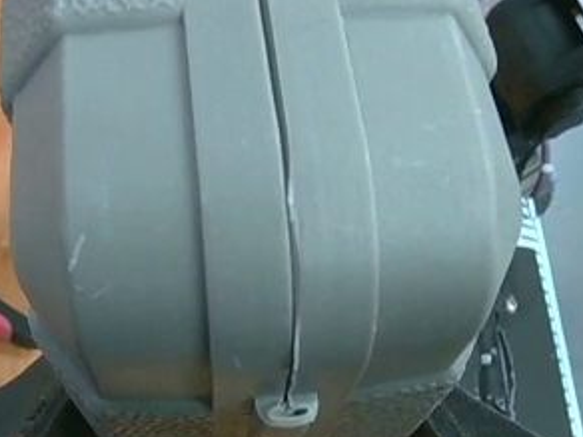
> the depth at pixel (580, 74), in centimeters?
roughly 48.3 centimeters
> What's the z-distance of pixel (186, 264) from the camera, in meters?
roughly 0.061 meters
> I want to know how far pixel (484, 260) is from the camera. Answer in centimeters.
roughly 6.5 centimeters
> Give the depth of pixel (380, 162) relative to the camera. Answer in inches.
roughly 2.5 inches
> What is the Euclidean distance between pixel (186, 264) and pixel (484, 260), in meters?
roughly 0.024 meters
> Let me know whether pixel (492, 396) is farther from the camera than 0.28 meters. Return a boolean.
true
